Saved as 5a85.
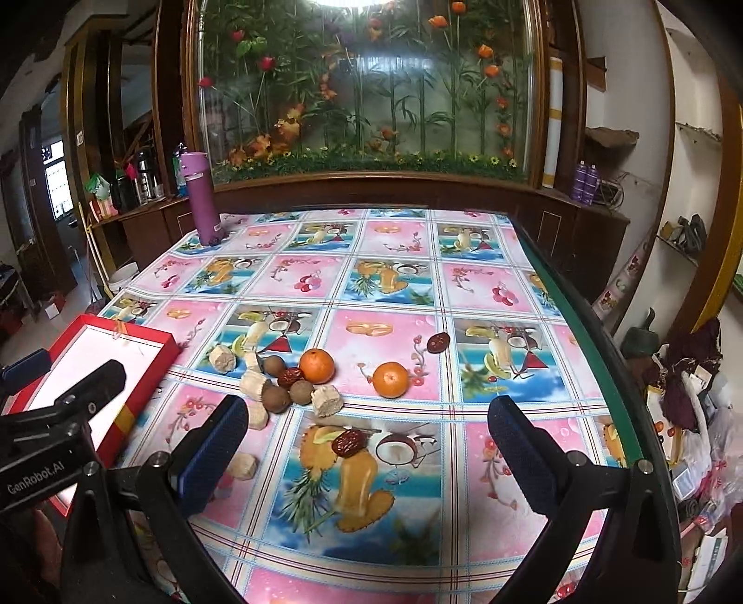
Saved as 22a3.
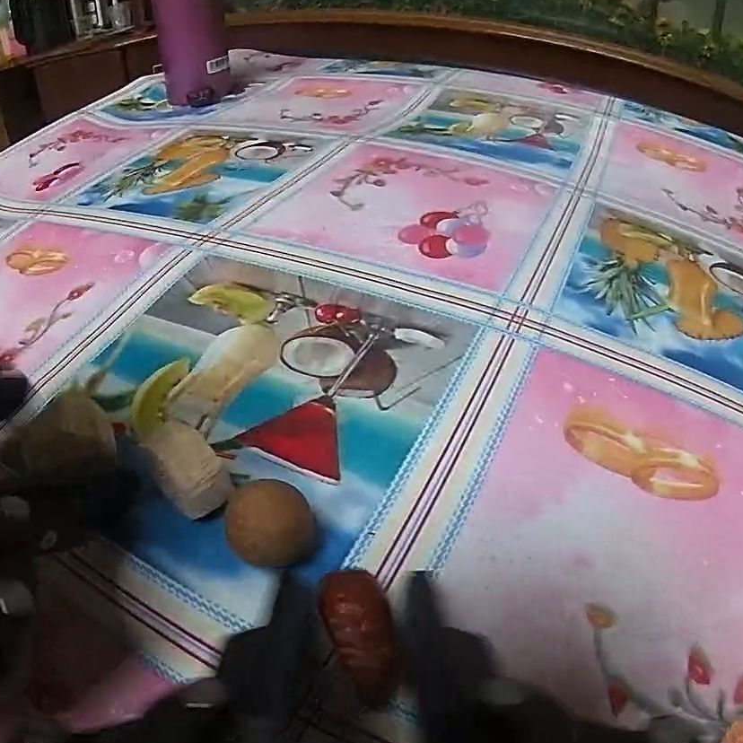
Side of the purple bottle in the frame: left.
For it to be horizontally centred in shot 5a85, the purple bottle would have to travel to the right.
